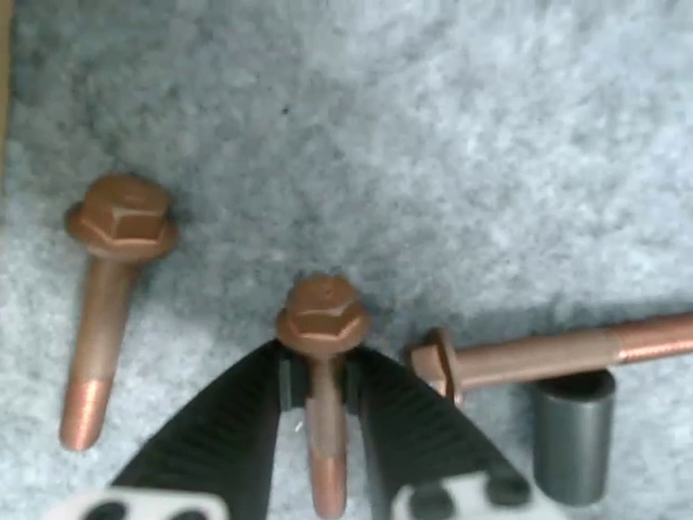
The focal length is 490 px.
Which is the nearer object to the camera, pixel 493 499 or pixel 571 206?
pixel 493 499

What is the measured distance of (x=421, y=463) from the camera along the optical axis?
8.2cm

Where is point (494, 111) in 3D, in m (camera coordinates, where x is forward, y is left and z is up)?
(0.099, -0.030, 0.030)

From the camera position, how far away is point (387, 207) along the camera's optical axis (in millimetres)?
107

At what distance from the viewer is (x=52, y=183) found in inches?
4.09

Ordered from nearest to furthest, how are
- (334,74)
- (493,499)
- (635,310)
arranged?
(493,499) < (334,74) < (635,310)

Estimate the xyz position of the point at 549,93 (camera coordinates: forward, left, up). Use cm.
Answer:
(9.8, -4.1, 3.3)

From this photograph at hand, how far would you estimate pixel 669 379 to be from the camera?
0.129 meters

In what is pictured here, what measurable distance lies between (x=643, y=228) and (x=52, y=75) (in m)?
0.128

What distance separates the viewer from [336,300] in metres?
0.099

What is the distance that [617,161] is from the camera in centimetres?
10.4

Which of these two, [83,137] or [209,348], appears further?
[209,348]

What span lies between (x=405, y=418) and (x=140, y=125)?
0.078m

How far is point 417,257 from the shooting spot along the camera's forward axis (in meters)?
0.112

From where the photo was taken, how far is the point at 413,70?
95mm

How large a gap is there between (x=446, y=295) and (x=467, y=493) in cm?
5.1

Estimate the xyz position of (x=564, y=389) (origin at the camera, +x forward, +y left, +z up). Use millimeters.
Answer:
(114, -51, -30)

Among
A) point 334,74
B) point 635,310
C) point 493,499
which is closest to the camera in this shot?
point 493,499

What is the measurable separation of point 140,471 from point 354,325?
0.046m

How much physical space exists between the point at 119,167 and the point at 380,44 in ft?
0.193

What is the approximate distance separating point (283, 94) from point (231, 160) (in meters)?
0.017

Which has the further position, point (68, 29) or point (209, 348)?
point (209, 348)

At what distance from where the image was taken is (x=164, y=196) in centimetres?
9.8
